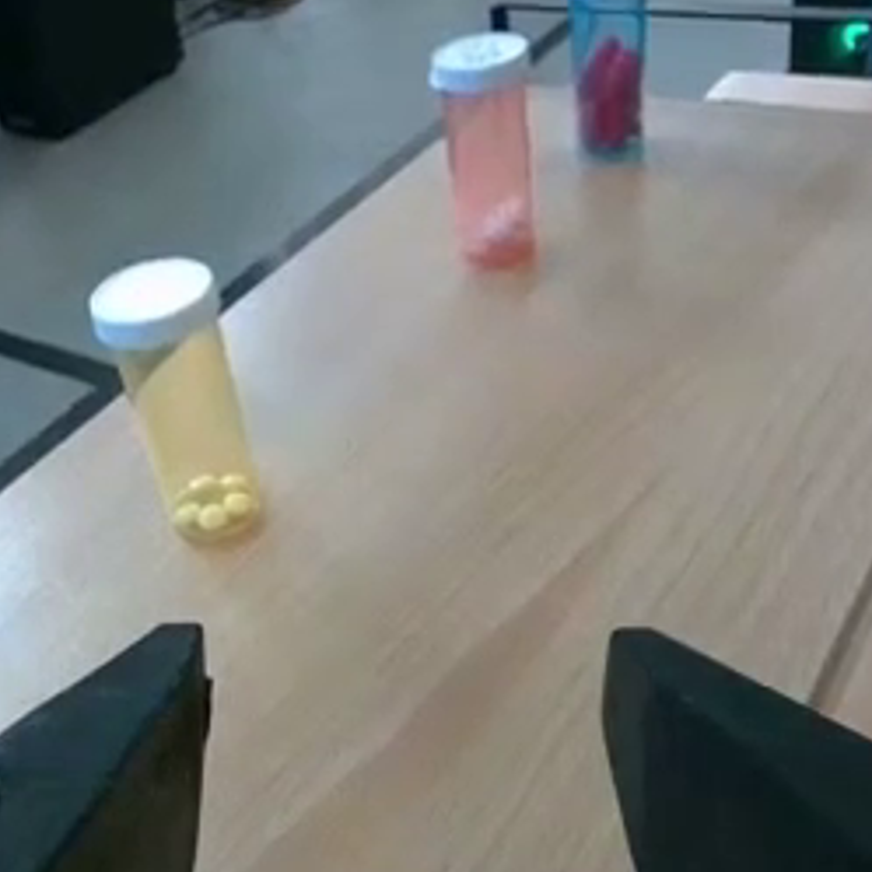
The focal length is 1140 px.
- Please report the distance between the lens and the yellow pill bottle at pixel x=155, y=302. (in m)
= 0.230
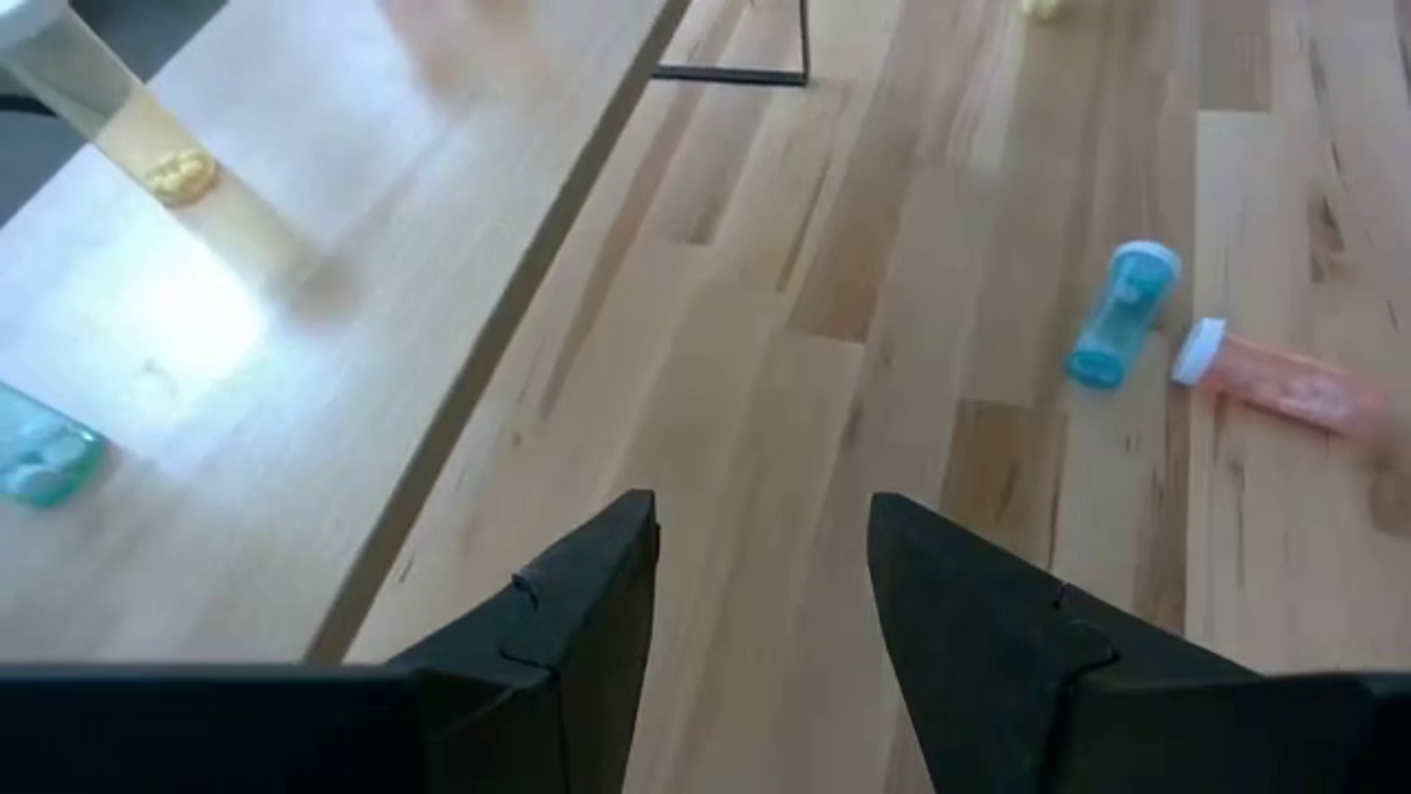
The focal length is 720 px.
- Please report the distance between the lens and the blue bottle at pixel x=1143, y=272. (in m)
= 0.296
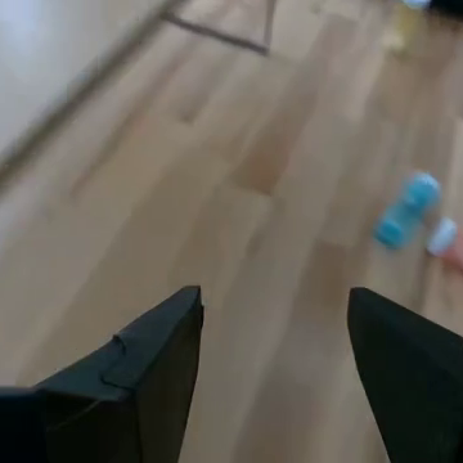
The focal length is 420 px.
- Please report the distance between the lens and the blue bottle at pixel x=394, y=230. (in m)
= 0.307
